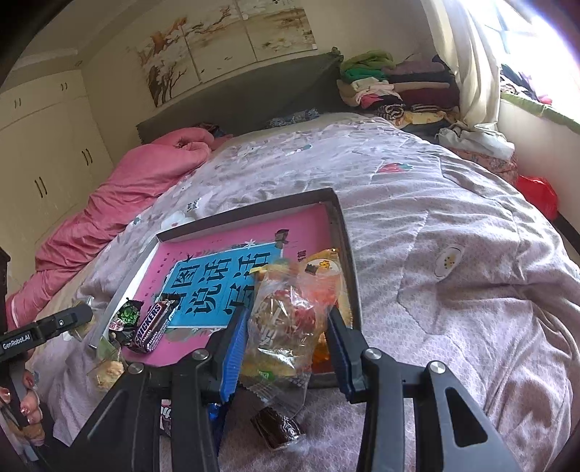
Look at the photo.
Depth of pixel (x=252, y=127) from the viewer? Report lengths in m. 1.73m
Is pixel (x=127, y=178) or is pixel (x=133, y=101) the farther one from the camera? pixel (x=133, y=101)
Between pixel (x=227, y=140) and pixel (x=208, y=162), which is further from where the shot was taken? pixel (x=227, y=140)
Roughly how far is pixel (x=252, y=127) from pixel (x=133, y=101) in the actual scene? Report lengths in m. 1.57m
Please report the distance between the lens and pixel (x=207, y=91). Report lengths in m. 1.61m
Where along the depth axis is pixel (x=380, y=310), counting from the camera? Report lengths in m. 0.17m
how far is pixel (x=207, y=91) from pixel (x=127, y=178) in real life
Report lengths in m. 1.63m
